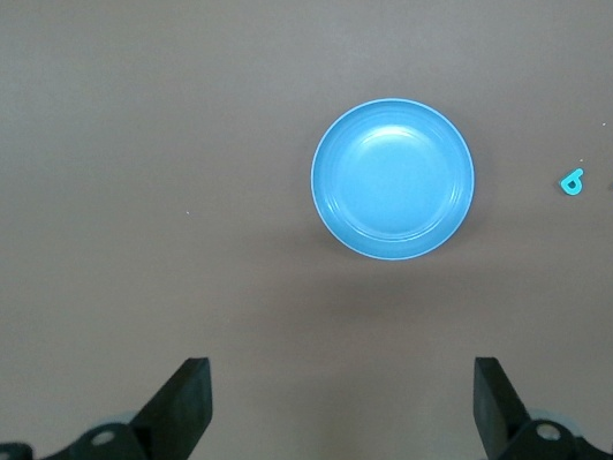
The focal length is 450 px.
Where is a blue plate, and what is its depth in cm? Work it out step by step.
Position in the image: (392, 180)
Endpoints: (311, 179), (475, 179)
Size in pixels = 475 - 311 = 164 px
Actual size ≈ 19.8 cm
Distance from the camera = focal length * actual size / size in pixels = 450 * 19.8 / 164 = 54.3 cm
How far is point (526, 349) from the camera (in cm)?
59.8
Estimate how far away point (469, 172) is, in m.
0.54
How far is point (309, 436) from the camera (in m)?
0.63
